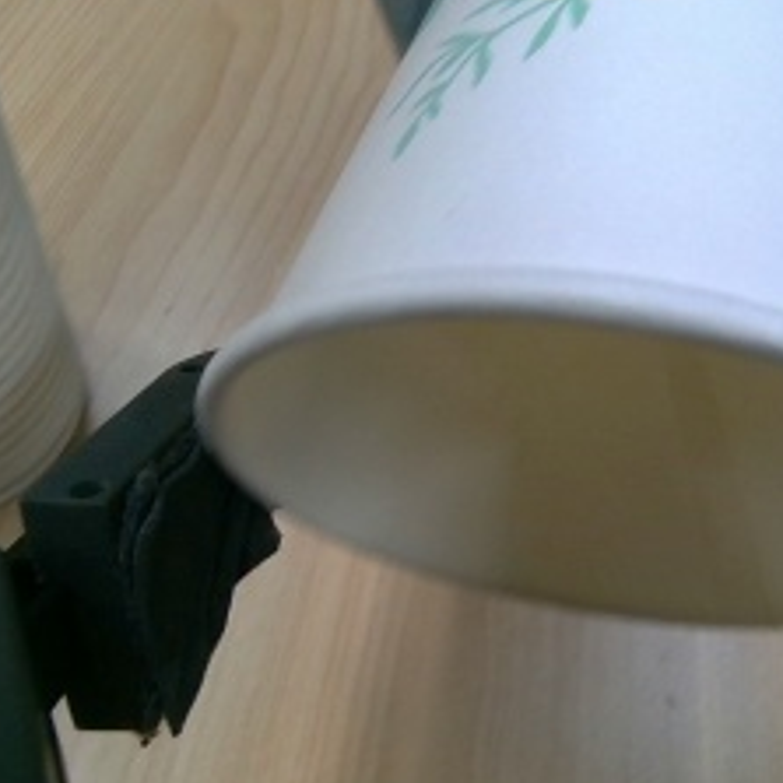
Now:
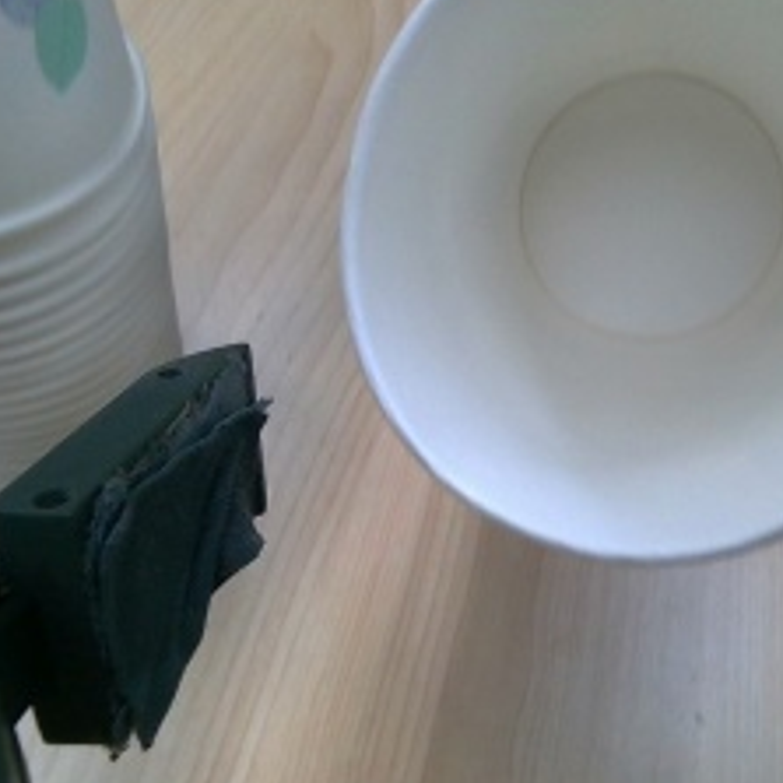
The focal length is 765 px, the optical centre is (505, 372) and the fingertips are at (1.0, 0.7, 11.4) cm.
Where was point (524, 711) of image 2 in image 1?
[481, 710]
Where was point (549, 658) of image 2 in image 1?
[505, 652]
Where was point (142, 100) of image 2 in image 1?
out of view
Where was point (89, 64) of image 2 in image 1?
out of view
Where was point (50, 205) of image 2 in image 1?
out of view
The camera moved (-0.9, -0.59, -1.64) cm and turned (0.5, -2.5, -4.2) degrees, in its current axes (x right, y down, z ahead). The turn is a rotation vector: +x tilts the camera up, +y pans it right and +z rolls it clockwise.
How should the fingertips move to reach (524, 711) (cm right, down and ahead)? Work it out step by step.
In image 1: (481, 710)
Lens distortion: small
Without the rotation = (481, 710) rotated by (-0.5, 2.5, 4.2) degrees = (489, 716)
Disparity in x = 489 − 524 = -35 px
Pixels from centre = 489 − 505 = -16 px
Depth = (focal length × move right − pixels from centre × move ahead) / disparity = (765 × (-0.9) − (-16) × (-1.64)) / (-35) = (-688.5 − 26.24) / (-35) = -714.74 / (-35) = 20.4 cm
Right of the camera = (x − centre x) × depth / focal length = (524 − 505) × 20.4 / 765 = 0.5 cm
Down from the camera = (y − centre y) × depth / focal length = (711 − 372) × 20.4 / 765 = 9.0 cm
From the fingertips = (right, down, depth) − fingertips = (0.5, 9.0, 20.4) − (1.0, 0.7, 11.4) = (-0.5, 8.3, 9.0) cm
Between the fingers? no
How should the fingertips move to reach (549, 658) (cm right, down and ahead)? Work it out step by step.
In image 1: (505, 652)
Lens distortion: small
Without the rotation = (505, 652) rotated by (-0.5, 2.5, 4.2) degrees = (518, 660)
Disparity in x = 518 − 549 = -31 px
Pixels from centre = 518 − 505 = 13 px
Depth = (focal length × move right − pixels from centre × move ahead) / disparity = (765 × (-0.9) − 13 × (-1.64)) / (-31) = (-688.5 − (-21.32)) / (-31) = -667.18 / (-31) = 21.5 cm
Right of the camera = (x − centre x) × depth / focal length = (549 − 505) × 21.5 / 765 = 1.2 cm
Down from the camera = (y − centre y) × depth / focal length = (658 − 372) × 21.5 / 765 = 8.0 cm
From the fingertips = (right, down, depth) − fingertips = (1.2, 8.0, 21.5) − (1.0, 0.7, 11.4) = (0.2, 7.3, 10.1) cm
Between the fingers? no
